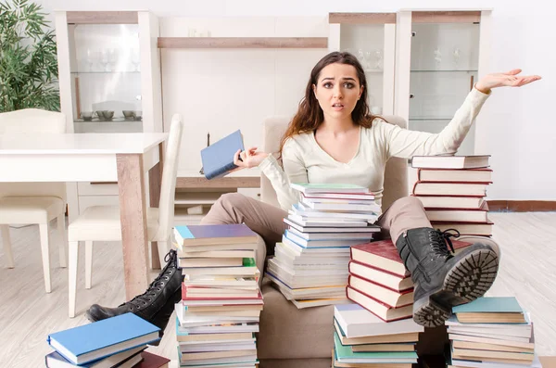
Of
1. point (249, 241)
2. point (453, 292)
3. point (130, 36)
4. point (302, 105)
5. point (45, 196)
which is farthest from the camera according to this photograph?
point (130, 36)

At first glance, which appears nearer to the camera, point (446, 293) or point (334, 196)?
point (446, 293)

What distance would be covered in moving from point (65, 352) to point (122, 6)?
11.7 feet

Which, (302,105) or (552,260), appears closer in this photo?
(302,105)

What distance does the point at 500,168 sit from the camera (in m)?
4.38

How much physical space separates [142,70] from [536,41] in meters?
2.95

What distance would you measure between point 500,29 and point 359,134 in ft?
9.05

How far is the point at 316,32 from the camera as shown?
13.5 feet

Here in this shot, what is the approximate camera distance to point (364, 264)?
151 cm

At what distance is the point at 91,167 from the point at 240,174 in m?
1.61

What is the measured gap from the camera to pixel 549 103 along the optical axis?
14.0ft

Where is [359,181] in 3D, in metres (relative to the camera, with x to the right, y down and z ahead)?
(0.29, -0.01, 1.96)

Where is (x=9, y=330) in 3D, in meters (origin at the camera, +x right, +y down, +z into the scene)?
(-1.06, 0.58, 2.18)

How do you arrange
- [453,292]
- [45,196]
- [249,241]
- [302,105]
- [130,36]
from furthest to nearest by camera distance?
[130,36], [45,196], [302,105], [249,241], [453,292]

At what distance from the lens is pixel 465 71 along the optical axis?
405 centimetres

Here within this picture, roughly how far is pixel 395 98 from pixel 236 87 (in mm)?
1194

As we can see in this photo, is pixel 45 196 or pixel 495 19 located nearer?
pixel 45 196

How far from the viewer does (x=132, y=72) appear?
13.3 ft

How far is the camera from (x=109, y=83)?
4.09m

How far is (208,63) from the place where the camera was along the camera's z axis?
4188mm

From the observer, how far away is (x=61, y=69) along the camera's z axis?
152 inches

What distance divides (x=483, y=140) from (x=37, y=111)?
3025 millimetres

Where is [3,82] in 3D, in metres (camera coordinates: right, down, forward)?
(-1.90, -0.71, 3.82)
